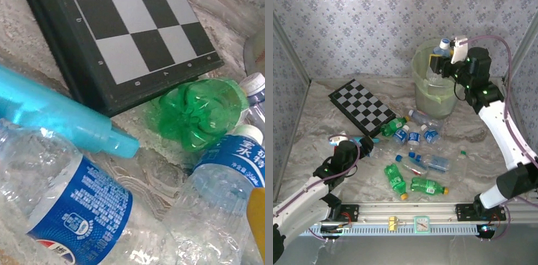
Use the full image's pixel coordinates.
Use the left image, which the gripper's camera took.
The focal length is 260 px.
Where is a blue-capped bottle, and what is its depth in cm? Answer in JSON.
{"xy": [56, 186], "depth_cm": 14.1}
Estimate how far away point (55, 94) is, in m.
0.189
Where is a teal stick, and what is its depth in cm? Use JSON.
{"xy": [16, 96], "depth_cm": 16.8}
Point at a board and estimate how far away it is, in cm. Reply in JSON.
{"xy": [115, 14], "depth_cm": 23.3}
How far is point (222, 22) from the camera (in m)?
0.427
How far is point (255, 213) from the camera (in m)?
0.088
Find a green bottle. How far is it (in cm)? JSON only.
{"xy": [201, 109], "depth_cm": 21.3}
